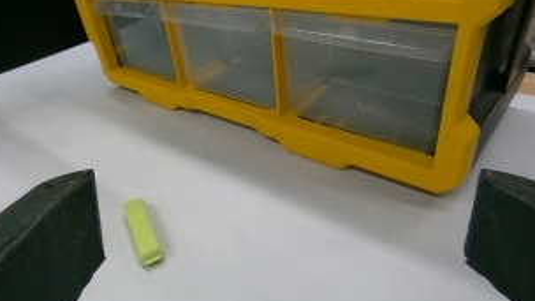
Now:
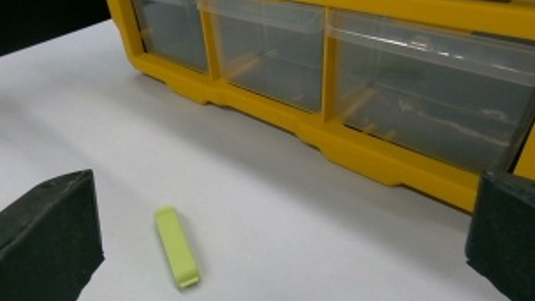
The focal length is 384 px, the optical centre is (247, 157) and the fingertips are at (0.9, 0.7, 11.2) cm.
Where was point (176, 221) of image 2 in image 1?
[143, 210]
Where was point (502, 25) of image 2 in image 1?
[409, 11]
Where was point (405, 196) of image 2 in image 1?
[354, 176]
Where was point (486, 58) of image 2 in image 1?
[401, 41]
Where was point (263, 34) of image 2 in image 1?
[227, 42]
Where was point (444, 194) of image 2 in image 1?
[388, 171]
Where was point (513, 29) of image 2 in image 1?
[418, 14]
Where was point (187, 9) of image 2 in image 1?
[156, 23]
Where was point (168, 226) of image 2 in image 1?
[135, 214]
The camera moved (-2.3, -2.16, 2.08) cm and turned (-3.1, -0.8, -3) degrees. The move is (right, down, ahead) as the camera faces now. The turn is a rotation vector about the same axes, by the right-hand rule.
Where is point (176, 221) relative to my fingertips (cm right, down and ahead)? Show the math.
In image 1: (143, 210)
Lens distortion: small
With the camera's turn undone = (143, 210) rotated by (3.1, 0.8, 3) degrees = (147, 184)
Disparity in y = 184 − 221 = -37 px
Pixels from centre = 184 − 157 = 27 px
Depth = (focal length × move down − pixels from centre × move ahead) ÷ disparity = (384 × (-2.16) − 27 × 2.08) ÷ (-37) = (-829.44 − 56.16) ÷ (-37) = -885.6 ÷ (-37) = 23.9 cm
Right of the camera = (x − centre x) × depth ÷ focal length = (176 − 247) × 23.9 ÷ 384 = -4.4 cm
Down from the camera = (y − centre y) × depth ÷ focal length = (221 − 157) × 23.9 ÷ 384 = 4.0 cm
From the fingertips = (right, down, depth) − fingertips = (-4.4, 4.0, 23.9) − (0.9, 0.7, 11.2) = (-5.3, 3.3, 12.7) cm
Between the fingers? no
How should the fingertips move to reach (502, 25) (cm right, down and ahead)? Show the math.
In image 1: (409, 11)
Lens distortion: small
With the camera's turn undone = (409, 11) rotated by (3.1, 0.8, 3) degrees = (427, -5)
Disparity in x = 427 − 502 = -75 px
Pixels from centre = 427 − 247 = 180 px
Depth = (focal length × move right − pixels from centre × move ahead) ÷ disparity = (384 × (-2.3) − 180 × 2.08) ÷ (-75) = (-883.2 − 374.4) ÷ (-75) = -1257.6 ÷ (-75) = 16.8 cm
Right of the camera ≈ 11.3 cm
Down from the camera ≈ -5.9 cm
From the fingertips = (right, down, depth) − fingertips = (11.3, -5.9, 16.8) − (0.9, 0.7, 11.2) = (10.4, -6.6, 5.6) cm
Between the fingers? no
